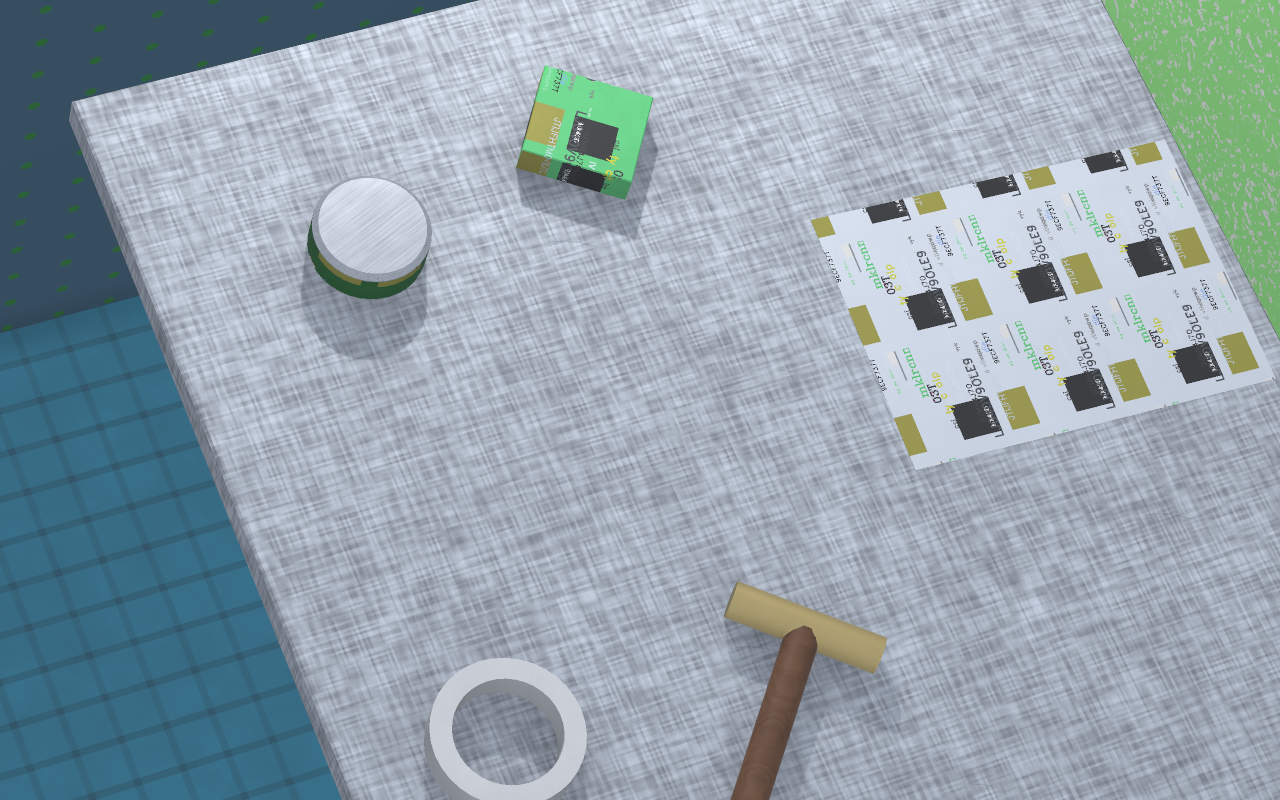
the can at 369,237 camera depth: 2.6 metres
the spot at 1191,355 distance from lens: 2.8 metres
depth to the hammer at 790,673: 2.6 metres
estimated depth of the box at 585,132: 2.7 metres
camera-to-spot at 784,672 distance: 2.6 metres
